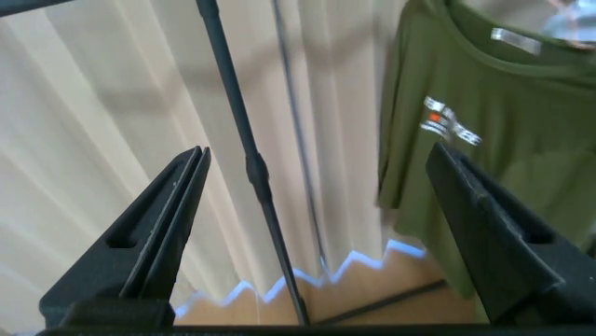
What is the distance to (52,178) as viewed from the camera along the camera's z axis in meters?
0.72

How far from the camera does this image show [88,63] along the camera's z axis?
556mm

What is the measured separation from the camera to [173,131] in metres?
0.68

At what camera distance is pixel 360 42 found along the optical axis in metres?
0.60

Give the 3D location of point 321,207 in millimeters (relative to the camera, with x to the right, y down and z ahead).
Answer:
(79, 111, 886)

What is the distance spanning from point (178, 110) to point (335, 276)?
0.82 metres

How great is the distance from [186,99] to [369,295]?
901mm

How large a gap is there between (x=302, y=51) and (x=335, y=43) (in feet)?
0.23

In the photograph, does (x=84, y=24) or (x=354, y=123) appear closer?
(x=84, y=24)

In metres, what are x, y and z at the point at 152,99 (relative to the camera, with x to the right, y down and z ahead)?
(-0.296, -0.146, 0.624)

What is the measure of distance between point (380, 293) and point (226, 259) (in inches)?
22.12

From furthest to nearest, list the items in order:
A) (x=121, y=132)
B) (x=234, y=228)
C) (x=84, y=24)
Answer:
1. (x=234, y=228)
2. (x=121, y=132)
3. (x=84, y=24)

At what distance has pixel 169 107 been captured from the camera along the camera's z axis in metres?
0.63

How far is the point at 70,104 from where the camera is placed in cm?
59.9

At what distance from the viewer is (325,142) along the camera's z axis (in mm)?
745

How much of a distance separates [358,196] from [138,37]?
66.3cm

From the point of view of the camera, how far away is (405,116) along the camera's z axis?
619 mm

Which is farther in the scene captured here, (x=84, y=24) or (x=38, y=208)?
(x=38, y=208)

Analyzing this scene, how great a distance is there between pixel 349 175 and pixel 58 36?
684mm

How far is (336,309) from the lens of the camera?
106.8cm

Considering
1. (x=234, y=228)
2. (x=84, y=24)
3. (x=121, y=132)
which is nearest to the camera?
(x=84, y=24)

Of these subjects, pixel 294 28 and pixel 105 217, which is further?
pixel 105 217

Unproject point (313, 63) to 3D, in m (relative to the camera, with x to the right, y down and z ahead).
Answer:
(0.038, -0.216, 0.616)
